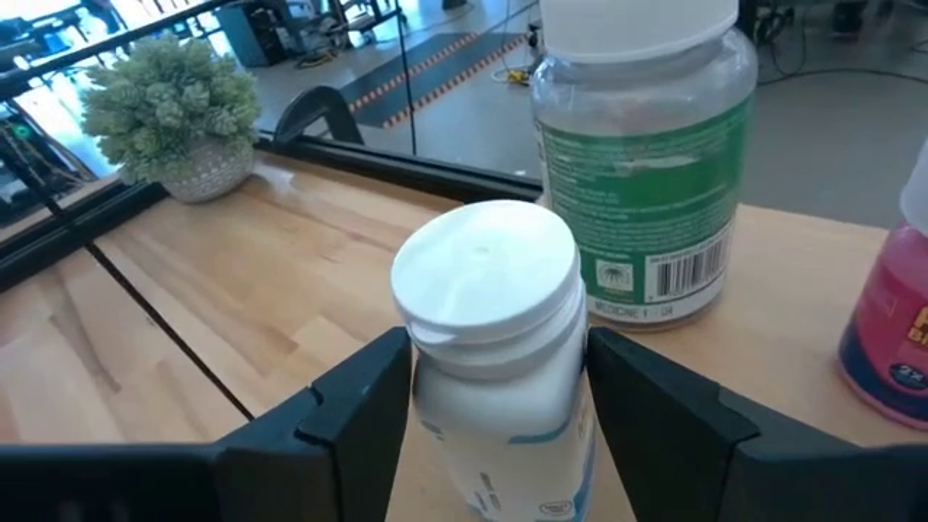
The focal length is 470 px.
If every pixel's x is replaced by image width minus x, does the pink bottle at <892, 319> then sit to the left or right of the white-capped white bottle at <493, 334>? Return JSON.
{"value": "left"}

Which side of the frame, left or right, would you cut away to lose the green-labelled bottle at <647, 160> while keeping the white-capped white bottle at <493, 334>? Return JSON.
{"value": "right"}

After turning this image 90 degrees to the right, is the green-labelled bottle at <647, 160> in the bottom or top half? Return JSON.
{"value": "bottom"}

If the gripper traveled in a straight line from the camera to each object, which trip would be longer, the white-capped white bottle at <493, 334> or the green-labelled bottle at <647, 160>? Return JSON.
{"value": "the green-labelled bottle"}

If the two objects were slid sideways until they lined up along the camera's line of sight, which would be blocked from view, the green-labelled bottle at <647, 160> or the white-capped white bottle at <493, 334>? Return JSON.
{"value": "the green-labelled bottle"}

